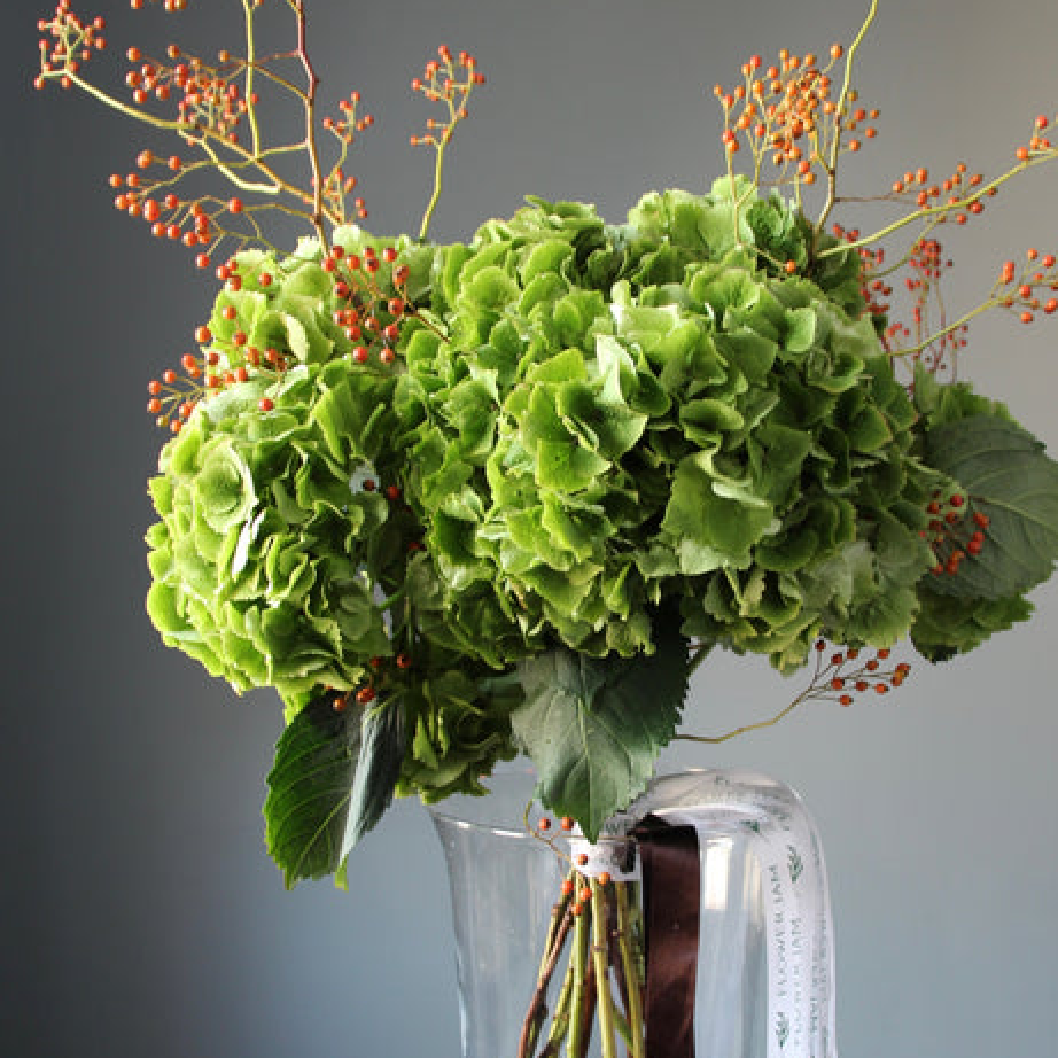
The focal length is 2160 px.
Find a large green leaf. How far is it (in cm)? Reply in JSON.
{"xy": [600, 726], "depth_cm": 89.1}
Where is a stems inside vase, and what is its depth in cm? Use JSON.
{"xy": [588, 988], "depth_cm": 96.4}
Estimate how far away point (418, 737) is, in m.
0.921
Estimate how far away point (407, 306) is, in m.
0.930
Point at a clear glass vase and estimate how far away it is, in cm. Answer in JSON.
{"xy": [625, 948], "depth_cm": 96.0}
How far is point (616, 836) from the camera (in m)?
0.953
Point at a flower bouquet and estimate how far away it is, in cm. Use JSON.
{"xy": [561, 439], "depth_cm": 85.7}
